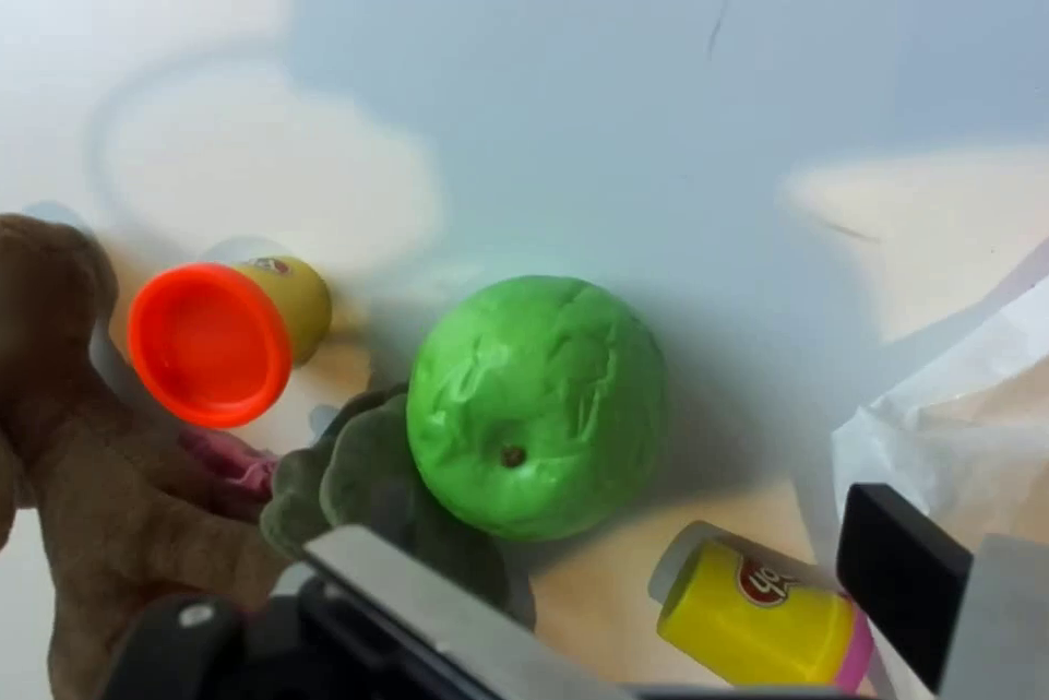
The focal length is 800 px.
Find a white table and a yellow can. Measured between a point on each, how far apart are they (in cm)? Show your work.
White table: pixel (738, 76), depth ≈ 23.4 cm
Yellow can: pixel (749, 623), depth ≈ 25.5 cm
Gap in the image plane ≈ 16.6 cm
Depth gap = 25.5 − 23.4 = 2.1 cm
Straight-line distance = √(gap in the image plane² + depth gap²) = √(16.6² + 2.1²) = 16.7 cm
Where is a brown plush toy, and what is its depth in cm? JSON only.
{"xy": [138, 535], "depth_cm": 26.4}
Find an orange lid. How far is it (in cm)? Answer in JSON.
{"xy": [211, 344], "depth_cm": 24.9}
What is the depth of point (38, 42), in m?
0.280
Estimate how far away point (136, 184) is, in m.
0.291
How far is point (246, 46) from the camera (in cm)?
26.4
